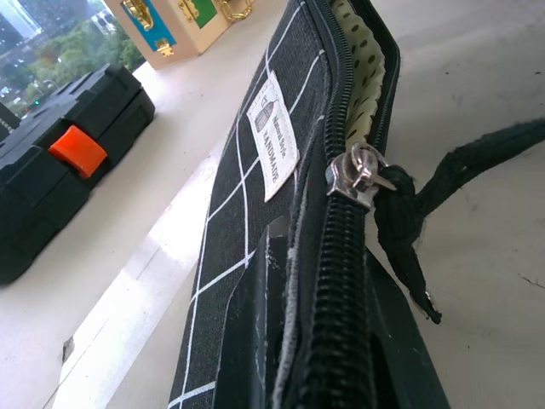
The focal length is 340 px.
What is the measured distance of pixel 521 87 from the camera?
0.485 ft

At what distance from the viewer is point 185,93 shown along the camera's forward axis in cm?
34.4

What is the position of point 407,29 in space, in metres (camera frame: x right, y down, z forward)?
(0.092, -0.122, 0.227)

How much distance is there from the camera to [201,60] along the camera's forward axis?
39.5 centimetres

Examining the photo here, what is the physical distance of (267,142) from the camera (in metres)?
0.127

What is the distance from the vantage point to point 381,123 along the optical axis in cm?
8.6

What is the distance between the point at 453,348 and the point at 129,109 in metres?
0.310

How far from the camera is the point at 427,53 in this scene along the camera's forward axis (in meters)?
0.197

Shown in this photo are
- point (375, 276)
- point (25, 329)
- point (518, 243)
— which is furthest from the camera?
point (25, 329)

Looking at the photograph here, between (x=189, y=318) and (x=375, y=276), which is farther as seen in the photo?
(x=189, y=318)

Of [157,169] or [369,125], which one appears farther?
[157,169]

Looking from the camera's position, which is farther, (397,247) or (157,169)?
(157,169)

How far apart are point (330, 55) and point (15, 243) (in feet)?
0.814

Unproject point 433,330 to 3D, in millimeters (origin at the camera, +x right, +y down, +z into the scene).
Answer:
(47, 36, 97)

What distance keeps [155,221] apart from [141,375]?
3.85 inches

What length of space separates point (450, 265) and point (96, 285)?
181mm

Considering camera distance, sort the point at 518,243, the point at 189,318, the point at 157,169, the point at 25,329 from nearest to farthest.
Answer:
1. the point at 518,243
2. the point at 189,318
3. the point at 25,329
4. the point at 157,169

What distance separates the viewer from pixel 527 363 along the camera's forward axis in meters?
0.084

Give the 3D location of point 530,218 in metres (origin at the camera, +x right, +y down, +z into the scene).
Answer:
(0.083, 0.003, 0.108)

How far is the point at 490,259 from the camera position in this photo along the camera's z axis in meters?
0.104

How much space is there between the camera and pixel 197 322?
130 mm

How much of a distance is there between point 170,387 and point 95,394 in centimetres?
3.9

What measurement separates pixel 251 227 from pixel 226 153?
0.217 feet
